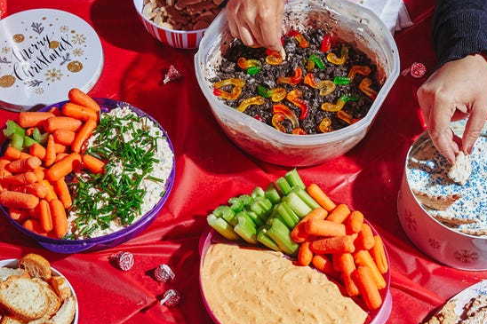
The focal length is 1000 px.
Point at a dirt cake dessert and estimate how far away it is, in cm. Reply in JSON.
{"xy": [300, 83], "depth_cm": 130.1}
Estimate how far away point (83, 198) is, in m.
1.23
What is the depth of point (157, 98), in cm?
137.3
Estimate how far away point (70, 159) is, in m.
1.24
